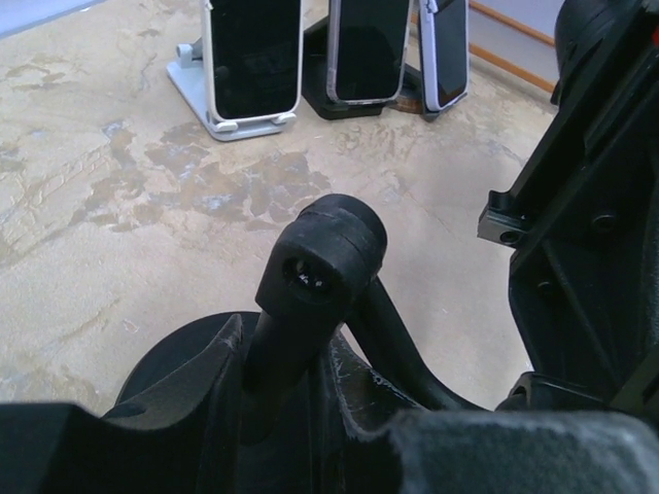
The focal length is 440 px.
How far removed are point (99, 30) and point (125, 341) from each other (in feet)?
1.082

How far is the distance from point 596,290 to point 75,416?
5.18 inches

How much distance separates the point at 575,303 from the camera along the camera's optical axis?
12.7 cm

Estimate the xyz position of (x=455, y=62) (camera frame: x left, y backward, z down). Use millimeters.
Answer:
(-122, -435, -180)

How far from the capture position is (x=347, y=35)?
1.170 feet

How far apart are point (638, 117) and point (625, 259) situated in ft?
0.119

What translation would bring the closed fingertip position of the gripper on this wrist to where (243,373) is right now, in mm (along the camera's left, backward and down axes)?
(5, 53, 1)

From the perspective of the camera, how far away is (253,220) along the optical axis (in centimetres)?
29.1

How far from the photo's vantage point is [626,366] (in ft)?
0.366

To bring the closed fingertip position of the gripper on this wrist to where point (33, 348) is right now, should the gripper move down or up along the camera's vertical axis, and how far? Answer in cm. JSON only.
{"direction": "down", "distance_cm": 2.1}

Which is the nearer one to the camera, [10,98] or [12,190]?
[12,190]

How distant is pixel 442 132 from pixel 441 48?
75mm

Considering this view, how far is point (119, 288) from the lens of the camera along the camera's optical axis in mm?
232

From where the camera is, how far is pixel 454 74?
0.441 m

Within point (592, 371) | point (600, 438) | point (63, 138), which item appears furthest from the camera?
point (63, 138)

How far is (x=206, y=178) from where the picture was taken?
0.306 metres

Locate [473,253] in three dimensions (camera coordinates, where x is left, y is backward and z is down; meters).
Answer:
(-0.104, -0.326, 0.005)

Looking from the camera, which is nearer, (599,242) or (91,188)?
(599,242)

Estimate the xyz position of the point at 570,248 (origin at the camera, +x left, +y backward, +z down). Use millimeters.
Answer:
(-72, -135, 1)

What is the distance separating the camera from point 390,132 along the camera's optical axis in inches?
16.10

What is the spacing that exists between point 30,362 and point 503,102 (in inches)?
20.17

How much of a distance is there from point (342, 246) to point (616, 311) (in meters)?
0.087

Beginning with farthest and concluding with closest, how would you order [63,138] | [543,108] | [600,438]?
[543,108] > [63,138] > [600,438]

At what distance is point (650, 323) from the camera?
0.346 ft

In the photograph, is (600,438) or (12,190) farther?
(12,190)

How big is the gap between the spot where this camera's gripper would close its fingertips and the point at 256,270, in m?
0.121

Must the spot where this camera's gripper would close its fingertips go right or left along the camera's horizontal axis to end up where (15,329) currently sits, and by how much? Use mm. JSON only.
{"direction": "left", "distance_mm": 136}
